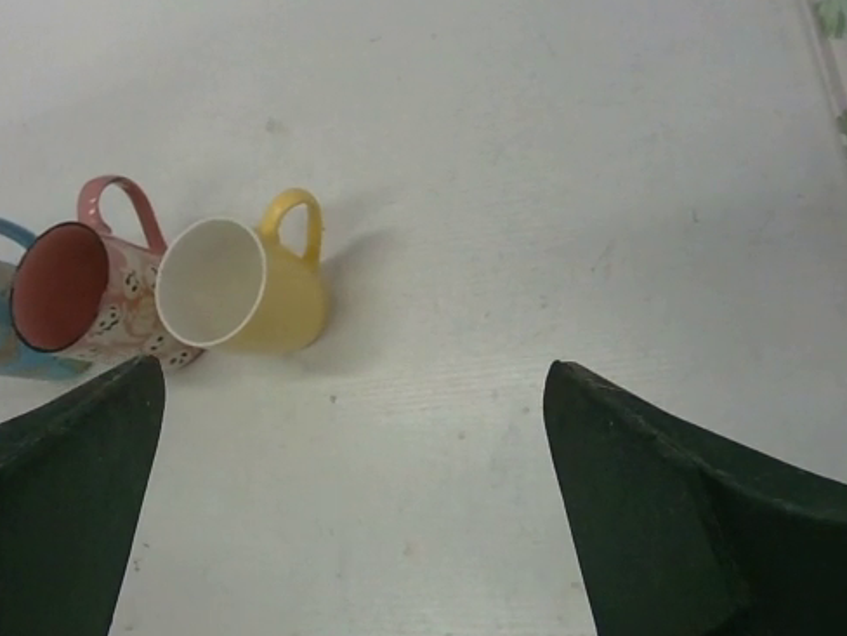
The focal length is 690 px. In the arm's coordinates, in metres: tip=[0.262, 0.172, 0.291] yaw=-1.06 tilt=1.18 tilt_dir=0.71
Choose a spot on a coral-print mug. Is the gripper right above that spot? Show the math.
Coral-print mug: at (82, 289)
Going straight down, the gripper lands at: (568, 436)
Offset right in the picture ≈ -0.317 m
Offset up in the picture ≈ 0.104 m
Picture right, in the arm's axes = (cos(yaw), sin(yaw)) = (cos(-1.06), sin(-1.06)) = (0.489, -0.872)
Picture up, in the arm's axes = (-sin(yaw), cos(yaw)) = (0.872, 0.489)
Move = offset right × picture right + offset up × picture up = -0.317 × (0.489, -0.872) + 0.104 × (0.872, 0.489) = (-0.064, 0.327) m
Goal = tip + move = (0.262, 0.172) + (-0.064, 0.327) = (0.198, 0.499) m
Distance to move = √((-0.064)² + 0.327²) = 0.333 m
Lined up (within 0.02 m)? 0.333 ≥ 0.02, so no
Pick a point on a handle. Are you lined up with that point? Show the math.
Handle: at (290, 198)
Going straight down, the gripper lands at: (568, 436)
Offset right in the picture ≈ -0.139 m
Offset up in the picture ≈ 0.139 m
Picture right, in the arm's axes = (cos(yaw), sin(yaw)) = (cos(-1.06), sin(-1.06)) = (0.489, -0.872)
Picture up, in the arm's axes = (-sin(yaw), cos(yaw)) = (0.872, 0.489)
Move = offset right × picture right + offset up × picture up = -0.139 × (0.489, -0.872) + 0.139 × (0.872, 0.489) = (0.053, 0.189) m
Goal = tip + move = (0.262, 0.172) + (0.053, 0.189) = (0.315, 0.361) m
Distance to move = √(0.053² + 0.189²) = 0.196 m
Lined up (within 0.02 m)? 0.196 ≥ 0.02, so no
